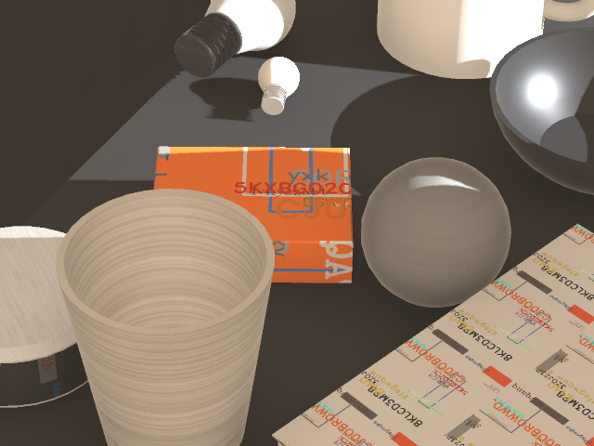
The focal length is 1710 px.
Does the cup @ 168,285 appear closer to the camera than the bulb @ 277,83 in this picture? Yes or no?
Yes
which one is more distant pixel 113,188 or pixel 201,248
Pixel 113,188
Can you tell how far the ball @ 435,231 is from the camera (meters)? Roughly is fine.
~0.73 m
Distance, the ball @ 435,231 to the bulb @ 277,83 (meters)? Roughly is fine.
~0.18 m
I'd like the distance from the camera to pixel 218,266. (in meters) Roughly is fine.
~0.70 m
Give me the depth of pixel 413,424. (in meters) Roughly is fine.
~0.68 m
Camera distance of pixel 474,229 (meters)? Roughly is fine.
~0.73 m
